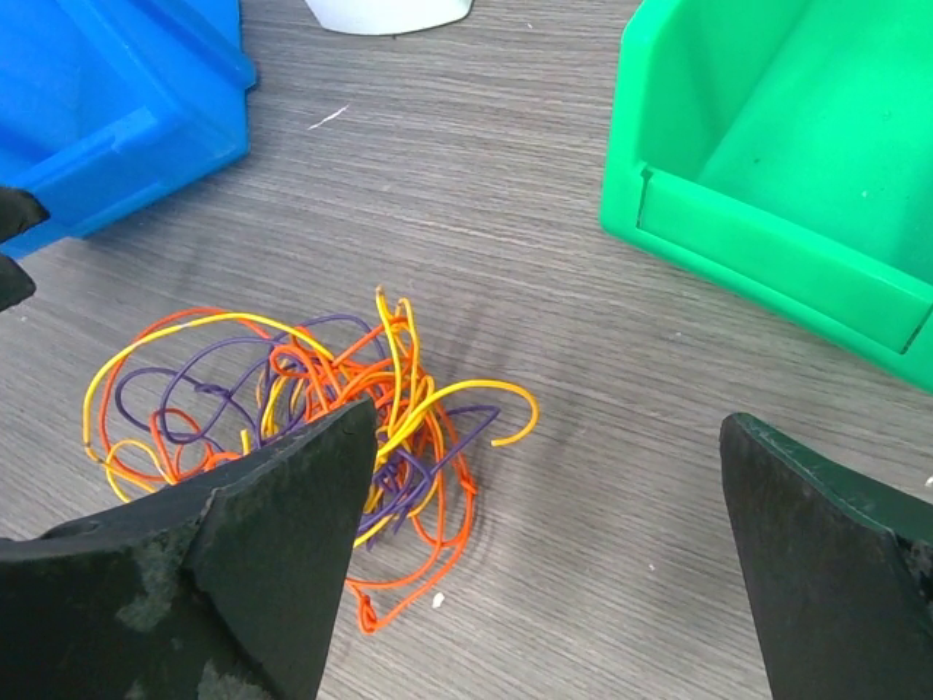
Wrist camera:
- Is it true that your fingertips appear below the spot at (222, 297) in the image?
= Yep
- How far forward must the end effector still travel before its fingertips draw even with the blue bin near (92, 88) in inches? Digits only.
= 11.7
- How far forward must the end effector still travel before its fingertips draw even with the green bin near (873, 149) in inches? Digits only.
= 4.6
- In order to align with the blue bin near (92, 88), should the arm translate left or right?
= left
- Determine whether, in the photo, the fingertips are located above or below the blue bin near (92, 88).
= Below
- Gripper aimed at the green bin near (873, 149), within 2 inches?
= Nope
